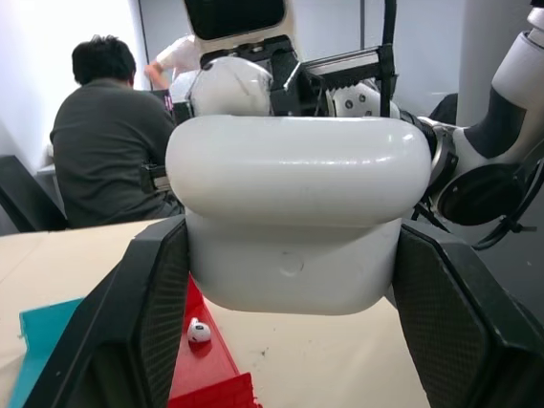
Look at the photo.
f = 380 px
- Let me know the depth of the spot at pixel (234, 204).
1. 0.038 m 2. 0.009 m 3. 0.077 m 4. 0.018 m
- 3. 0.077 m
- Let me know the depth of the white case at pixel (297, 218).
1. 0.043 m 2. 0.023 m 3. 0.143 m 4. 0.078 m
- 4. 0.078 m
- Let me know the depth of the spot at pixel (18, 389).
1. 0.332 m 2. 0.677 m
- 1. 0.332 m
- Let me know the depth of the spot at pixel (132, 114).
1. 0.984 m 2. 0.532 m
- 1. 0.984 m
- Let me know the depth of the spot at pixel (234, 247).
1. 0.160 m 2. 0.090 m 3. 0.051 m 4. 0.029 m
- 2. 0.090 m
